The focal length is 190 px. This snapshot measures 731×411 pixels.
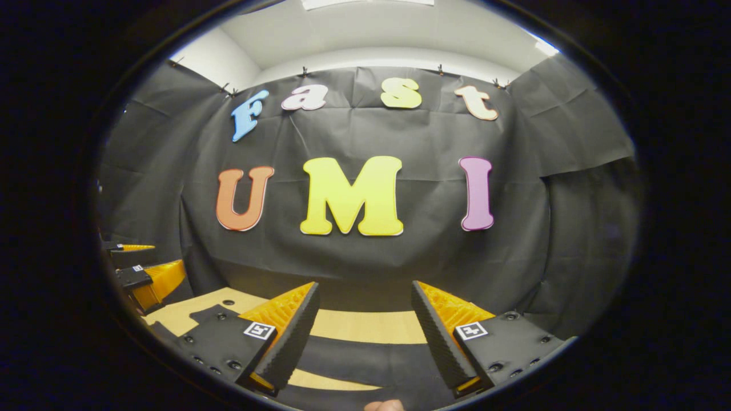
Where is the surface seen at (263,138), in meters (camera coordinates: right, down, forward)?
(-0.435, -0.342, 0.632)

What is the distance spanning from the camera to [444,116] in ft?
2.02

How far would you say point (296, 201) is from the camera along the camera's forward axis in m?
0.59

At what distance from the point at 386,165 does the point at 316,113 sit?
39.9cm

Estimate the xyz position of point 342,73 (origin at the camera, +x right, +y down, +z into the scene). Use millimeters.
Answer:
(-122, -807, 696)

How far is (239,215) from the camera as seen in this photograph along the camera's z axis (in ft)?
1.90

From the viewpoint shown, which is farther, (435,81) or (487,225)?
(435,81)

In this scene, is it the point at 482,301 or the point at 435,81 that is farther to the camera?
the point at 435,81

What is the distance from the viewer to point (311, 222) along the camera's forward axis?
0.57m

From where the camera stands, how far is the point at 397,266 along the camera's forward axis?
1.817ft

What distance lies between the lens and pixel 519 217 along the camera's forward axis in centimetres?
54.6

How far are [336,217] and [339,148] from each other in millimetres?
275

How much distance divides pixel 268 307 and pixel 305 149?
25.37 inches

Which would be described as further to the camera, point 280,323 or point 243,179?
point 243,179

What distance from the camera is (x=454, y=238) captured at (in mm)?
552

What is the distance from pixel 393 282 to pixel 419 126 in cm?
65.2

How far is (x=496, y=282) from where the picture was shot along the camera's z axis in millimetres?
556
